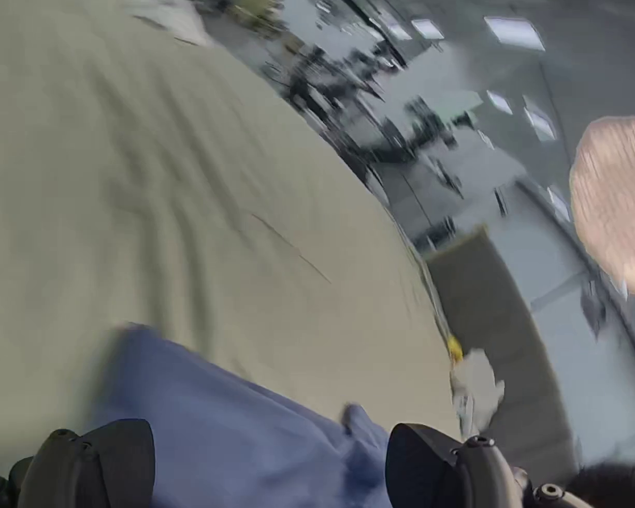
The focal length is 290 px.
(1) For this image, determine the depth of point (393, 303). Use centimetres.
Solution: ~64.1 centimetres.
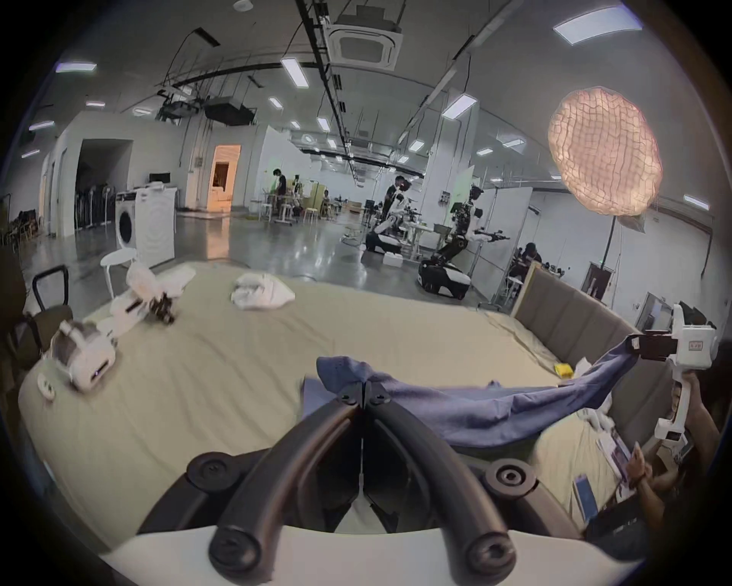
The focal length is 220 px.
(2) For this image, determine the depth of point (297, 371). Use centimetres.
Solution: ~48.2 centimetres.
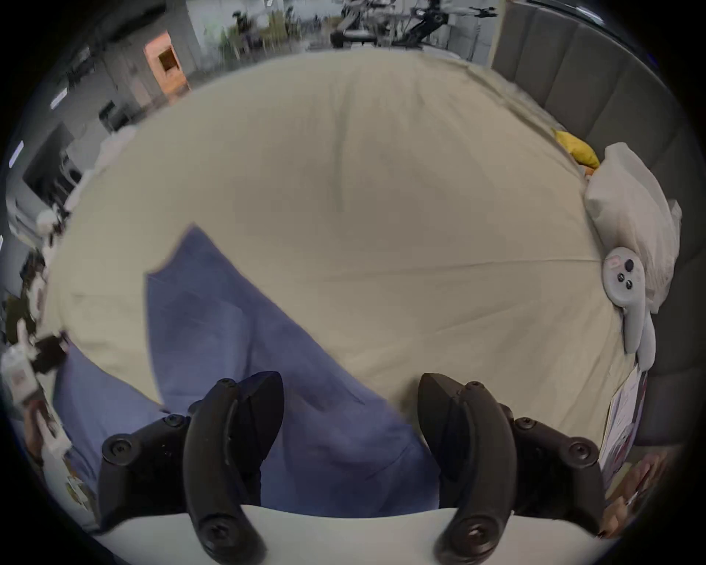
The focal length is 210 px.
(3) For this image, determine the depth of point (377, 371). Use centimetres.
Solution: ~10.0 centimetres.
